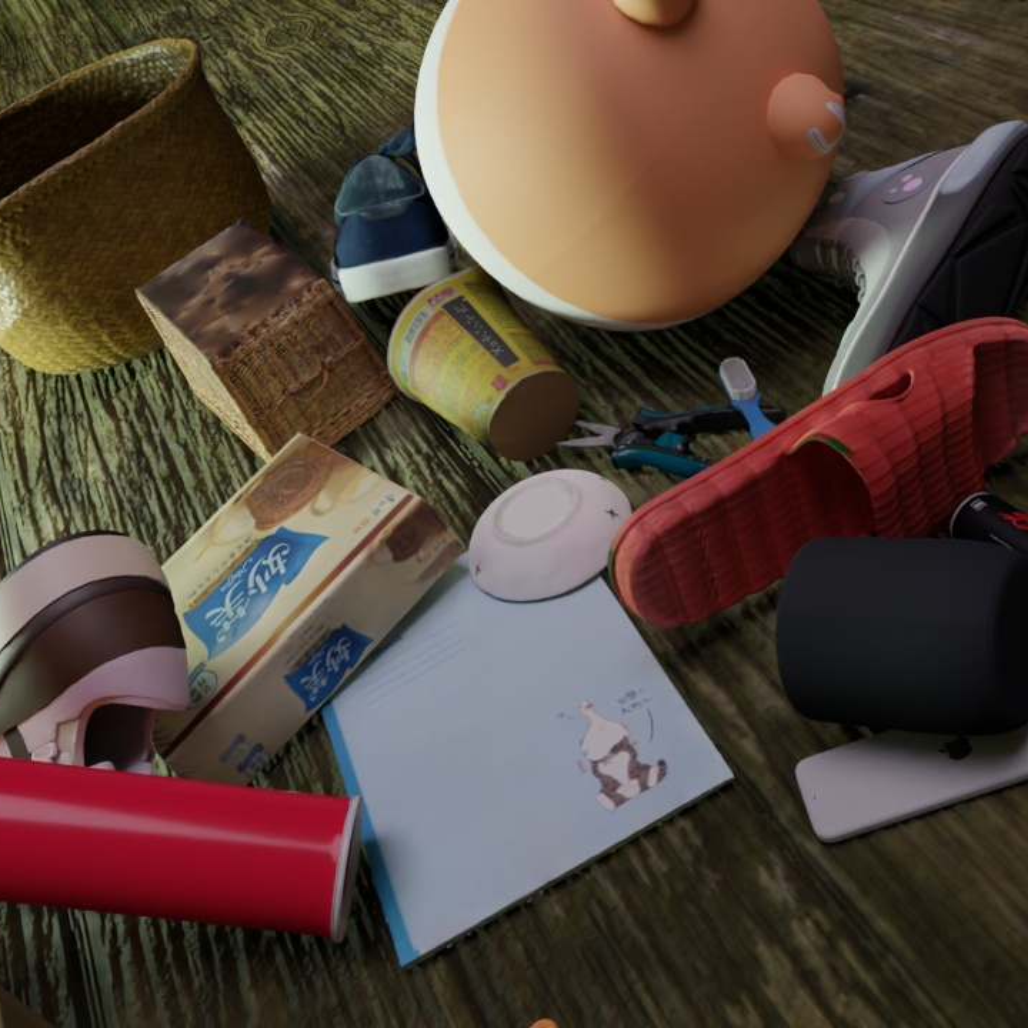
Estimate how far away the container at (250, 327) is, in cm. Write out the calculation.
Edges: (195, 248), (334, 443)
Actual size parallel to the image plane ≈ 18.3 cm
Size in pixels = √((334 - 195)² + (443 - 248)²) = 239 px
Focal length ≈ 1310 px
Distance = focal length · actual size / size in pixels = 1310 · 18.3 / 239 = 100.3 cm
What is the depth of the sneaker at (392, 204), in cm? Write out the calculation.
Edges: (367, 156), (412, 290)
Actual size parallel to the image plane ≈ 10.8 cm
Size in pixels = √((412 - 367)² + (290 - 156)²) = 141 px
Distance = focal length · actual size / size in pixels = 1310 · 10.8 / 141 = 100.3 cm
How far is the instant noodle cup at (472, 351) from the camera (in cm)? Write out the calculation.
Edges: (415, 294), (545, 454)
Actual size parallel to the image plane ≈ 13.7 cm
Size in pixels = √((545 - 415)² + (454 - 294)²) = 206 px
Distance = focal length · actual size / size in pixels = 1310 · 13.7 / 206 = 87.1 cm
